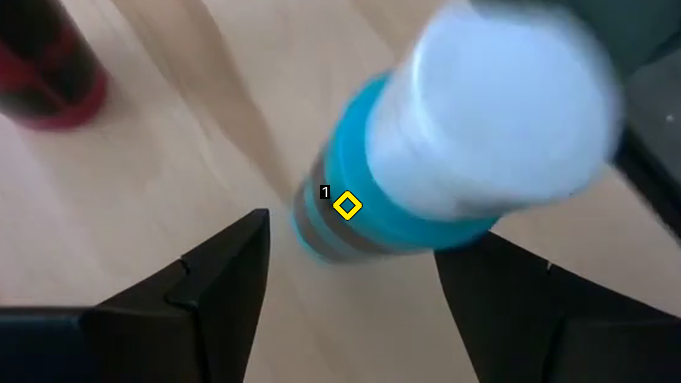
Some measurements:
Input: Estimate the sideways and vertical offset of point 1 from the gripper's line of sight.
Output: Left by 0.5 centimetres; up by 2.5 centimetres.
